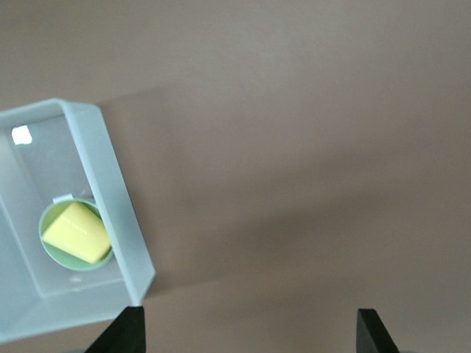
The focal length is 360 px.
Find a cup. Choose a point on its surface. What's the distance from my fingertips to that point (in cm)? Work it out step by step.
Where the fingertips would meet: at (252, 313), depth: about 16.4 cm
Cup: at (77, 232), depth: about 52.9 cm
Ahead = object depth - fingertip depth = 52.9 - 16.4 = 36.5 cm
Right of the fingertips: about -28.3 cm
Down from the fingertips: about 1.8 cm
Straight-line distance = sqrt(ahead^2 + right^2 + down^2) = sqrt(36.5^2 + (-28.3)^2 + 1.8^2) = 46.2 cm
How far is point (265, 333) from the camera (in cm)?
64.0
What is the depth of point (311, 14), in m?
0.518
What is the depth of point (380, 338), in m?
0.123
